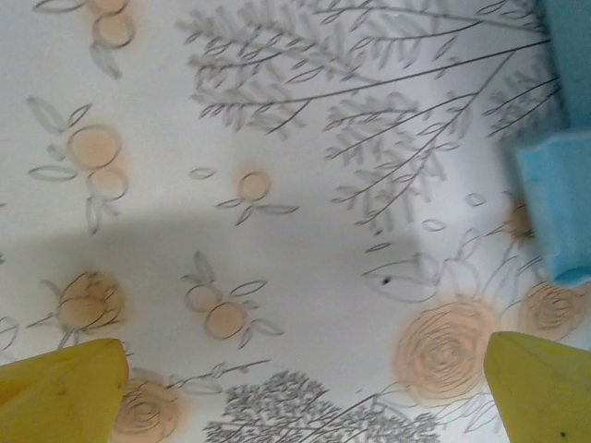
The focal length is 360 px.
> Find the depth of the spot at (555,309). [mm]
128
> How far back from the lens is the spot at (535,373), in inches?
2.9
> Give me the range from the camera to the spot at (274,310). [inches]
4.4
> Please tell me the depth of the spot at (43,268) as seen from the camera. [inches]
3.9
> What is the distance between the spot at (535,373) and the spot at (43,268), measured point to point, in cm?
12.5
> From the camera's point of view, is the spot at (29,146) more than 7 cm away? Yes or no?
Yes.
